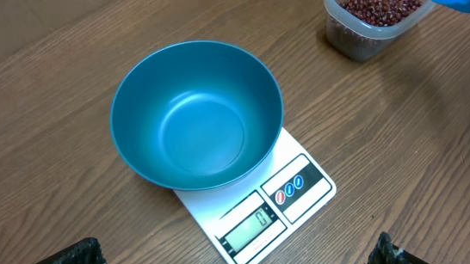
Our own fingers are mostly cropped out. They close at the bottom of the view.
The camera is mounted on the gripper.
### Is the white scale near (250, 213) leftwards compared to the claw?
No

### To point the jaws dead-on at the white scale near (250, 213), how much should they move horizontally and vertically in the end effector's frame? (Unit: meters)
Right by 0.011 m / down by 0.122 m

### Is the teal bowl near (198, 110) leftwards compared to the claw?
Yes

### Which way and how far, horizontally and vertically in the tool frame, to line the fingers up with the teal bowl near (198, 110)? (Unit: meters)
Left by 0.051 m / down by 0.029 m

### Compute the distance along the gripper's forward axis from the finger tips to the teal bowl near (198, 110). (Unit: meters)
Roughly 0.261 m

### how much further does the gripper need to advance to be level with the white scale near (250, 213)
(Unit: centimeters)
Roughly 18.0 cm

